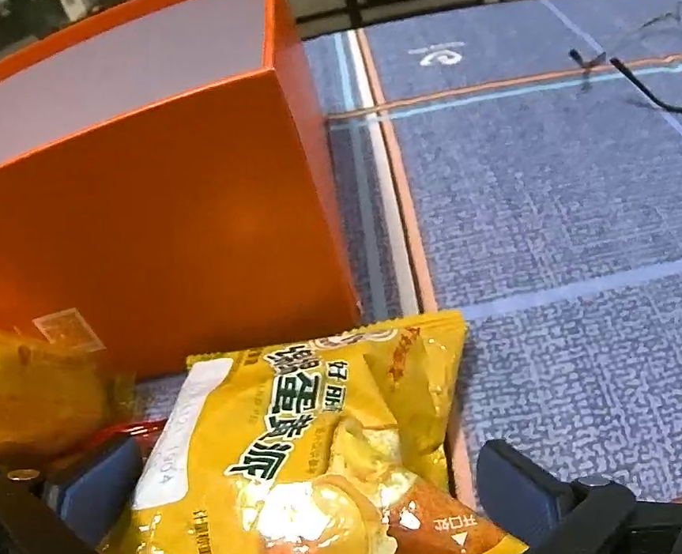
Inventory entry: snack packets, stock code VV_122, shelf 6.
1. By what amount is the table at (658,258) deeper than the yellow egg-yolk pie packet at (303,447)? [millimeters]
79mm
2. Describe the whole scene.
A shiny yellow packet with Chinese writing lies between the dark fingers of a gripper, with another yellow item to its left. Behind them stands a large orange box. The surface is covered with a blue patterned cloth with striped lines, and something with thin dark parts lies on it at the upper right.
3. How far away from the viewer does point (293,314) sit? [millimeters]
200mm
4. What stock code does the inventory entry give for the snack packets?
VV_122
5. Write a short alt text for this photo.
A yellow snack packet lies between two dark gripper fingers beside an orange box on a blue patterned cloth.
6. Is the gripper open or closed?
Open, with its fingers apart
